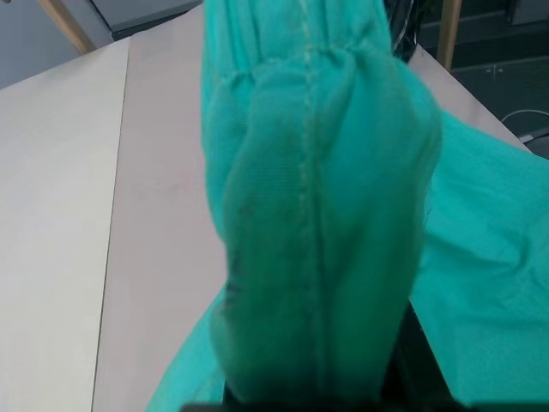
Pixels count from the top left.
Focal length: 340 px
### Does this frame include the bunched fabric?
yes

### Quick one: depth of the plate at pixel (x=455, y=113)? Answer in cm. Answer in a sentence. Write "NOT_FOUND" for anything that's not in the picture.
NOT_FOUND

### Could you check if point (x=310, y=396) is closer to the camera than 10 cm?
yes

